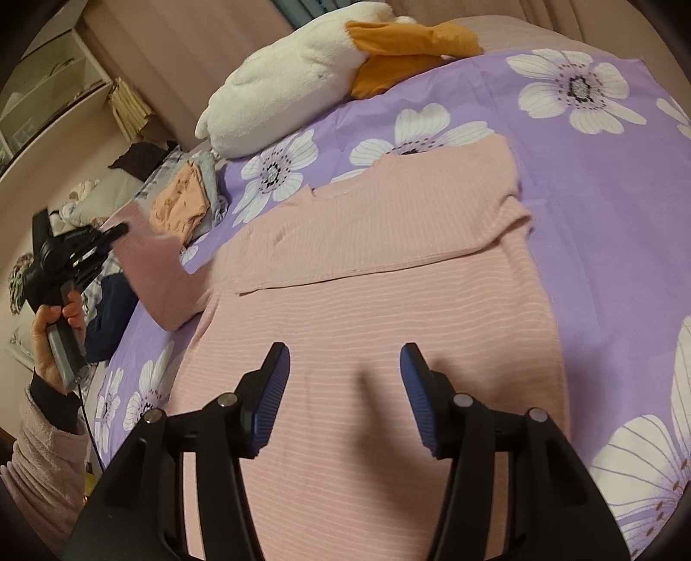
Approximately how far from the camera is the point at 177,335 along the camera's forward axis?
0.361 m

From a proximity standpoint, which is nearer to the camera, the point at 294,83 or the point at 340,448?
the point at 340,448

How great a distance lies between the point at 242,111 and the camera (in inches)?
16.56

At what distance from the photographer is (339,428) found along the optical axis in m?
0.157

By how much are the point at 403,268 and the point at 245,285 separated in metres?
0.209

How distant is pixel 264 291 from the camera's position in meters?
0.295

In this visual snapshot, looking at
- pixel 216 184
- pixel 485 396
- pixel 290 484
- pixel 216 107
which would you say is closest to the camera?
pixel 485 396

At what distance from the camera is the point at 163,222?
1.950 feet

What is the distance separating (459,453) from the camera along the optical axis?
0.178 feet

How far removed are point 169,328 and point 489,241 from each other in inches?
17.06

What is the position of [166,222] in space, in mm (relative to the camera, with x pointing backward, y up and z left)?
(-594, 166, 496)

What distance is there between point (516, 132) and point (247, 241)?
0.422 meters

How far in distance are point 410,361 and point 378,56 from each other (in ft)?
1.560

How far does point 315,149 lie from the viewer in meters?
0.444

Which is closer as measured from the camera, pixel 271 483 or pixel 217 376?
pixel 271 483

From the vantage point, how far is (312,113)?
43.2 centimetres

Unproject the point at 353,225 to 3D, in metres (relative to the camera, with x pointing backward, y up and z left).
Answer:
(-0.284, 0.063, -0.008)

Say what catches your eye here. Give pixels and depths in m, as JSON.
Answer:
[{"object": "orange beak", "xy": [392, 74], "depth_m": 0.352}]
